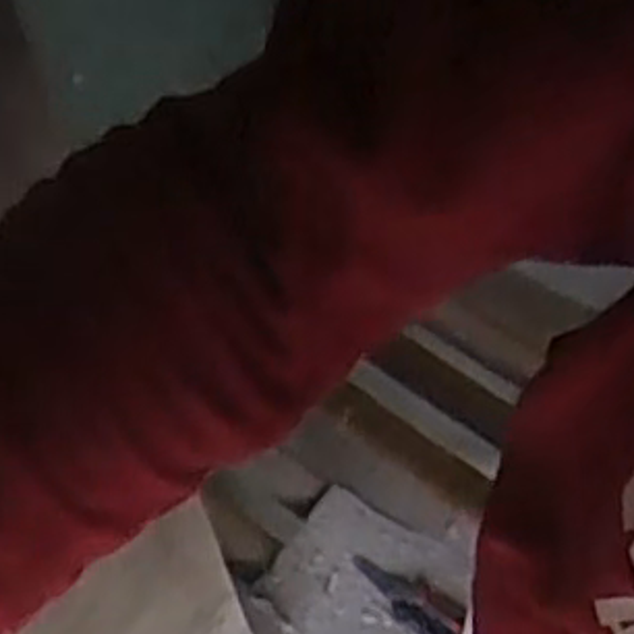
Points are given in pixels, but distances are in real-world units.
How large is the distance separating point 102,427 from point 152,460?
0.092 ft

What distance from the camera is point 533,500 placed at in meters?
0.496

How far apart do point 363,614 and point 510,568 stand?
1.059 metres

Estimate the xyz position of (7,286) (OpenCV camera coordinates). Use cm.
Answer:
(-8.4, -0.8, 32.0)

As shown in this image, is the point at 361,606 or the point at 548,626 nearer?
the point at 548,626

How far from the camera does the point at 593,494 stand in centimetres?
42.3

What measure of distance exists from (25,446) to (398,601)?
4.301ft

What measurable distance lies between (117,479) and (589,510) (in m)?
0.186

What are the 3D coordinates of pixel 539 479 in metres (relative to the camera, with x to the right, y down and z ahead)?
(0.094, 0.068, 0.483)

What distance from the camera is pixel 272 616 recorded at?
5.160ft

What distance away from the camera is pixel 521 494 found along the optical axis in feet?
1.683

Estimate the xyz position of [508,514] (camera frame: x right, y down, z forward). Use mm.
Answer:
(89, 92, 532)

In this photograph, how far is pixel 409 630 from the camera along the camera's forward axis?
152.4 centimetres

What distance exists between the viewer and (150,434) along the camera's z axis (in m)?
0.333

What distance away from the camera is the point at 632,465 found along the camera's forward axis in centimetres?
38.4

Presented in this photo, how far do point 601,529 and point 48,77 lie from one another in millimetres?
264

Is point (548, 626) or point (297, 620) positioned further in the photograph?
point (297, 620)

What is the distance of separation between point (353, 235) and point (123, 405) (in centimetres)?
7.8

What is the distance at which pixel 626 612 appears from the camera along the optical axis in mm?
416

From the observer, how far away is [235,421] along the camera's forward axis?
358mm
